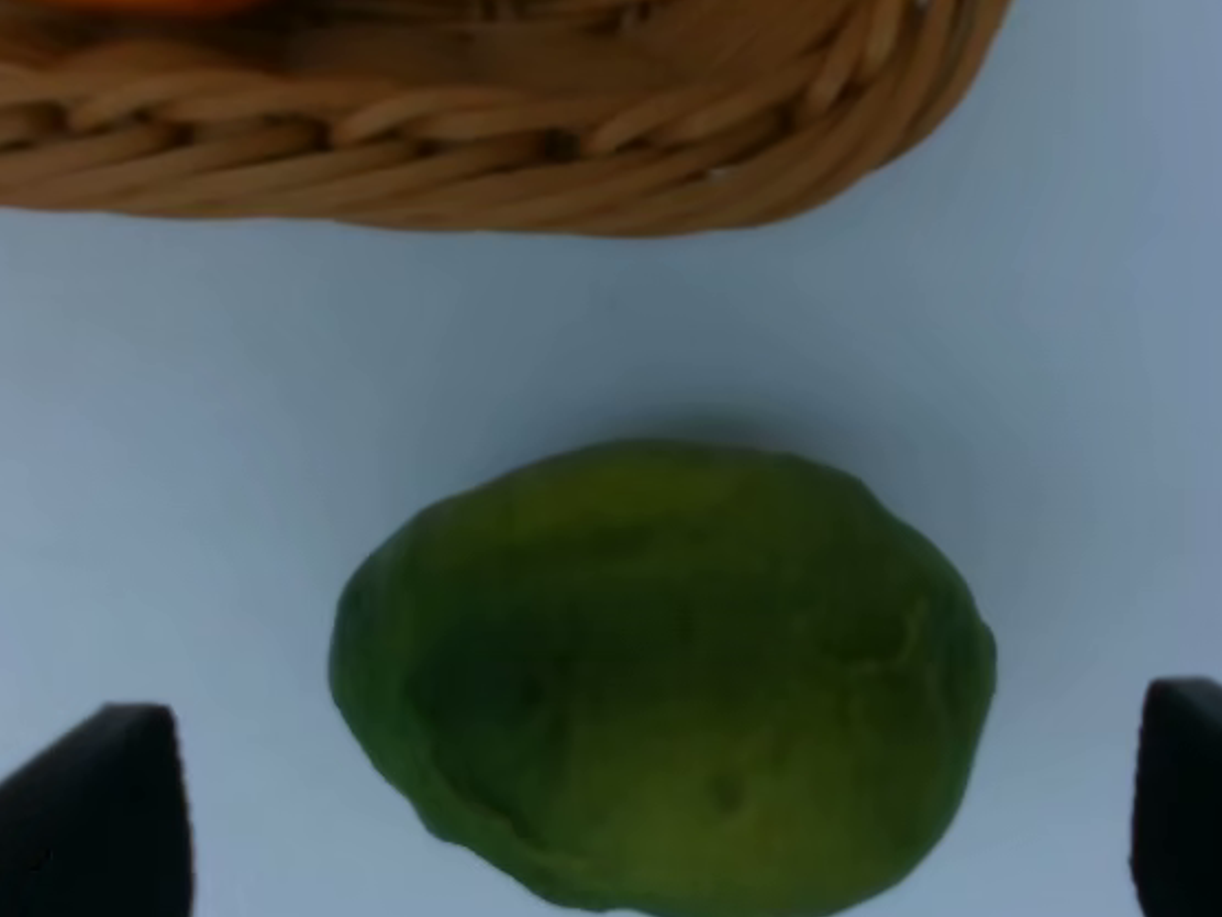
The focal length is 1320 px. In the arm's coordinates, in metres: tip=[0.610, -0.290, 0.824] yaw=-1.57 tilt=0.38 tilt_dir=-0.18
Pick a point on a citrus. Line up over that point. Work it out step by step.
Citrus: pixel (664, 680)
Where the gripper would land: (644, 715)
Offset right in the image ≈ 0.002 m
Offset up in the image ≈ 0.004 m
Image right, in the arm's axes = (cos(yaw), sin(yaw)) = (cos(-1.57), sin(-1.57)) = (0.001, -1.000)
Image up, in the arm's axes = (-sin(yaw), cos(yaw)) = (1.000, 0.001)
Move = offset right · image right + offset up · image up = 0.002 · (0.001, -1.000) + 0.004 · (1.000, 0.001) = (0.004, -0.002) m
New position = tip + move = (0.610, -0.290) + (0.004, -0.002) = (0.614, -0.292) m
Distance to move = √(0.004² + (-0.002)²) = 0.004 m
Lined up before moving (within 0.02 m)? 0.004 < 0.02, so yes
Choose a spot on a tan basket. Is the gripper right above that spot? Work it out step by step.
Tan basket: pixel (462, 111)
Where the gripper would land: (644, 715)
Offset right in the image ≈ -0.019 m
Offset up in the image ≈ 0.063 m
Image right, in the arm's axes = (cos(yaw), sin(yaw)) = (cos(-1.57), sin(-1.57)) = (0.001, -1.000)
Image up, in the arm's axes = (-sin(yaw), cos(yaw)) = (1.000, 0.001)
Move = offset right · image right + offset up · image up = -0.019 · (0.001, -1.000) + 0.063 · (1.000, 0.001) = (0.063, 0.019) m
New position = tip + move = (0.610, -0.290) + (0.063, 0.019) = (0.673, -0.271) m
Distance to move = √(0.063² + 0.019²) = 0.066 m
Lined up (within 0.02 m)? 0.066 ≥ 0.02, so no
